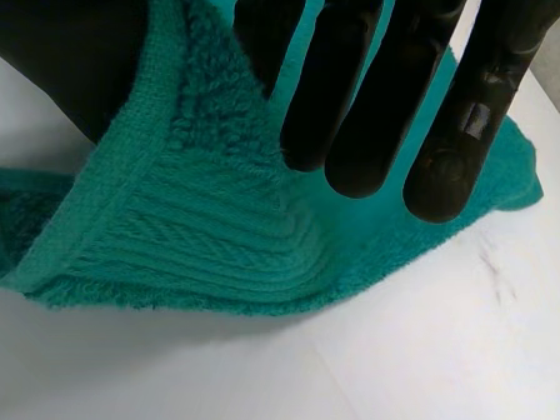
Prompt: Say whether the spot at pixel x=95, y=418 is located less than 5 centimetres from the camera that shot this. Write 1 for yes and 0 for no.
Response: 0

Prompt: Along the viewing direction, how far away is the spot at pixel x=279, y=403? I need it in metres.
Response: 0.165 metres

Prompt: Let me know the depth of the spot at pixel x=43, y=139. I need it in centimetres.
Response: 15.4 centimetres

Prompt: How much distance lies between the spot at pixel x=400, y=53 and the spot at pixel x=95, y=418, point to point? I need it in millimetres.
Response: 122 millimetres

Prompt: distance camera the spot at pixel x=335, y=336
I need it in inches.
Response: 7.6 inches

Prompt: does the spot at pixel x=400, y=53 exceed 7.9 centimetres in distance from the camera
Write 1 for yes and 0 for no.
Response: 1

